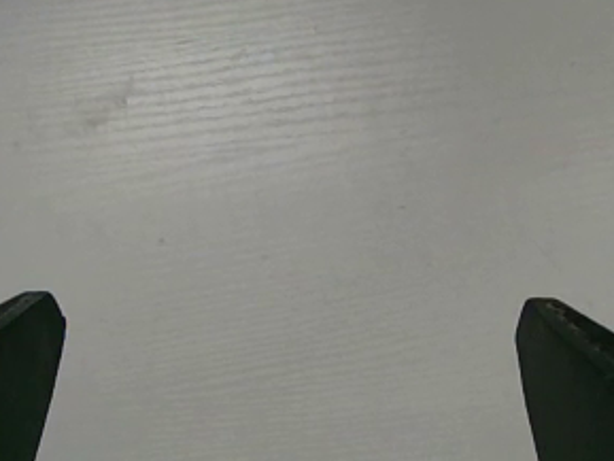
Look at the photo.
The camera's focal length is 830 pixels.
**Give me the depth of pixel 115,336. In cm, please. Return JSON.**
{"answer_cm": 35}

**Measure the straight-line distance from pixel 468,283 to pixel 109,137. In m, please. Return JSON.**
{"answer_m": 0.16}

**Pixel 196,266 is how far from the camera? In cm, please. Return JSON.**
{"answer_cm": 35}

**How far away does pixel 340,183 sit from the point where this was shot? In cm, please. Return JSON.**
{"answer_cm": 35}

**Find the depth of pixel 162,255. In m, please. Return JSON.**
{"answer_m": 0.35}

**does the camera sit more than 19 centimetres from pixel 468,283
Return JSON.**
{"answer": true}

